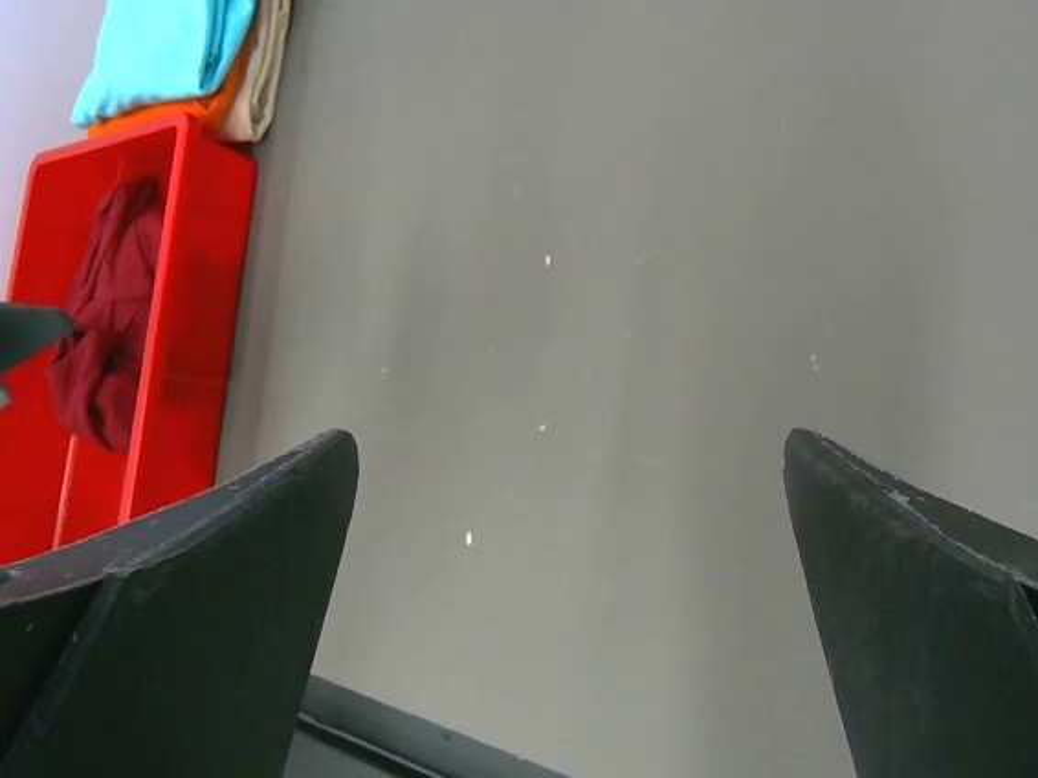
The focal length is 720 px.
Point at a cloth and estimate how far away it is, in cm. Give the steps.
Pixel: (96, 366)
Endpoints: (84, 436), (122, 186)
Span in pixels = sqrt((122 - 84)^2 + (436 - 186)^2) = 253 px
True span ≈ 24.2 cm
Depth = focal length * true span / span in pixels = 720 * 24.2 / 253 = 68.9 cm
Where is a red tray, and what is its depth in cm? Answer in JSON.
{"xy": [66, 489], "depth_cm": 73.0}
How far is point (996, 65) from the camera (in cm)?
34.2
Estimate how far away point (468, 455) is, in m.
0.47
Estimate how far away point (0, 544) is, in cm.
68.9
